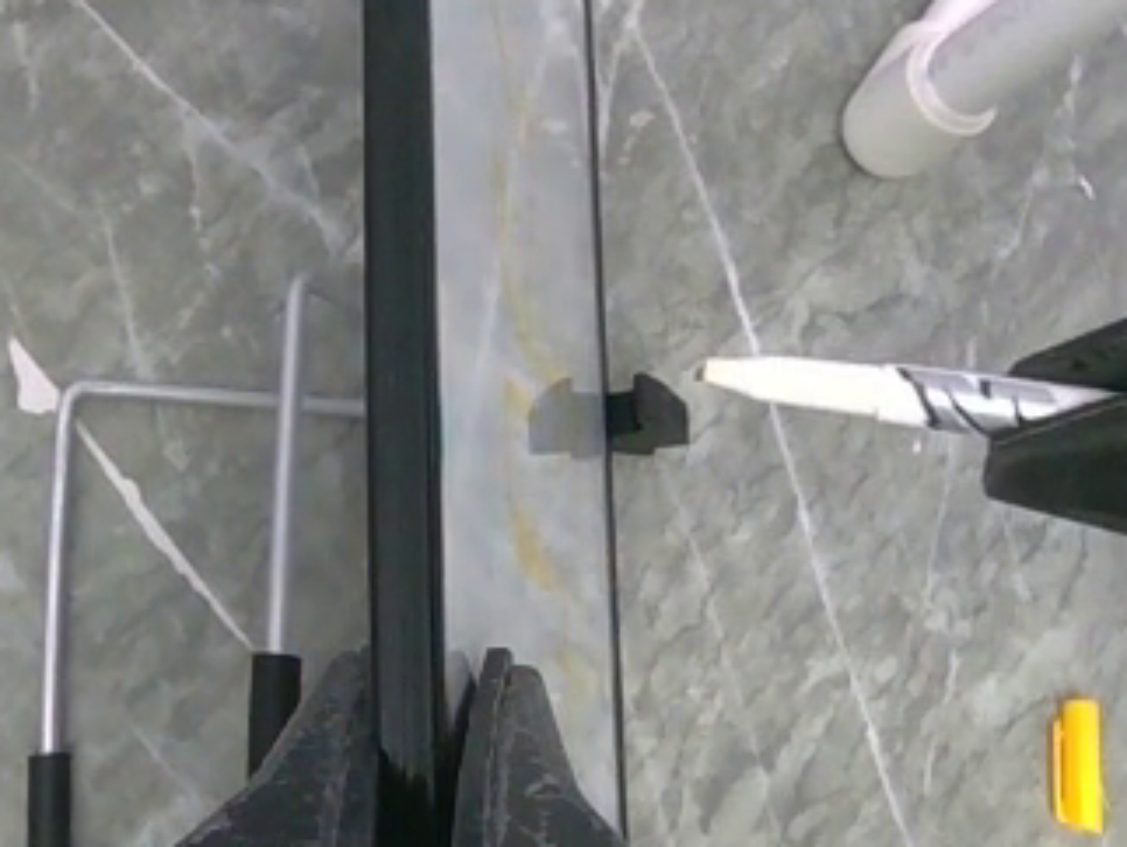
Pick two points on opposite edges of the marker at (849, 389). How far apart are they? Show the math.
Real size ≈ 5.9 cm
Edges: (698, 371), (1059, 414)
Size in the image = √((1059 - 698)² + (414 - 371)²) = 364 px
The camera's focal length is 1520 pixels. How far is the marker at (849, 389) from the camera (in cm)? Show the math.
Distance = focal length × real size / size in the image = 1520 × 5.9 / 364 = 24.6 cm
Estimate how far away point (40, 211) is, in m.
0.40
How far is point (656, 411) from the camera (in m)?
0.42
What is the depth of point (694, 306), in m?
0.47
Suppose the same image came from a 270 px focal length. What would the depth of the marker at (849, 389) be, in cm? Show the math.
Distance = focal length × real size / size in the image = 270 × 5.9 / 364 = 4.4 cm
